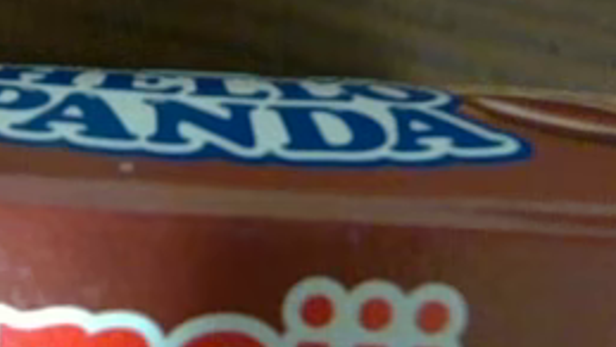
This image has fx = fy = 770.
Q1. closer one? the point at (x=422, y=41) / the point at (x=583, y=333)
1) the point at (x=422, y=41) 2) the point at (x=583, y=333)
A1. 2)

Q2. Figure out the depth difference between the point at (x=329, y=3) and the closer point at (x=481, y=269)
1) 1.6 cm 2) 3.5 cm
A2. 2)

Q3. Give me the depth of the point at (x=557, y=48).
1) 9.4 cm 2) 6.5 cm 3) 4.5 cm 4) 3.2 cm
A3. 1)

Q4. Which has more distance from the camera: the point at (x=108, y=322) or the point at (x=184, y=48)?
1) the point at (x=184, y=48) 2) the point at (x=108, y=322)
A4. 1)

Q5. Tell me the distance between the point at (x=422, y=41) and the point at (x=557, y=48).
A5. 1.5 cm

